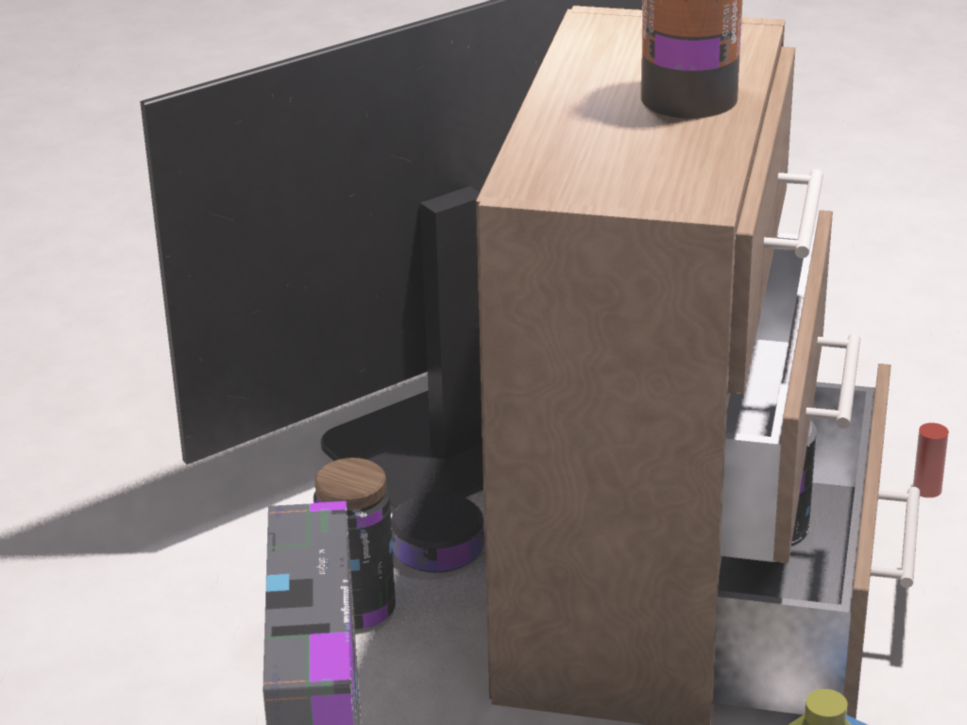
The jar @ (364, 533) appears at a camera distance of 1.8 m.
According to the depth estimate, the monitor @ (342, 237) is 1.9 m from the camera.
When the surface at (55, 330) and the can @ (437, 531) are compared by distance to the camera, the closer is the can @ (437, 531).
